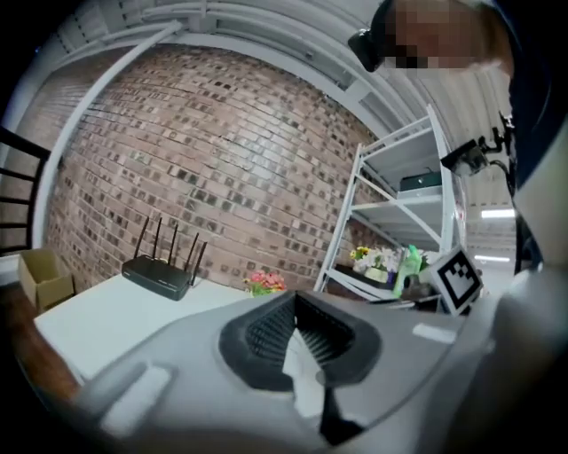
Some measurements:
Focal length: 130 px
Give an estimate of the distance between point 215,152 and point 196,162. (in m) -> Roughly 0.109 m.
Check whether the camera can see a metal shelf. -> Yep.
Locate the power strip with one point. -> Power strip not visible.
